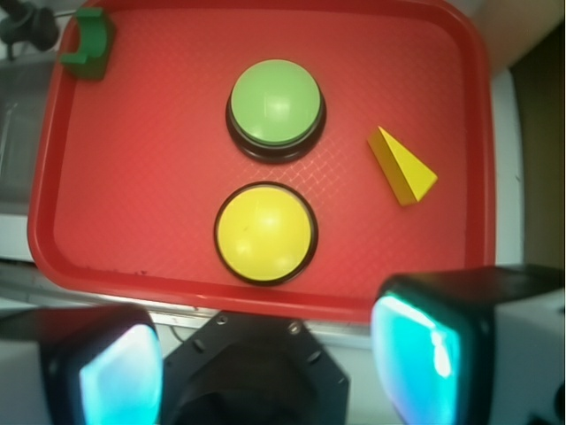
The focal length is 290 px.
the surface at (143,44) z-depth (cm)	29.2
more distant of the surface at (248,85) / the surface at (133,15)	surface at (133,15)
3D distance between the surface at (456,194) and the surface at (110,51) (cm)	37.3
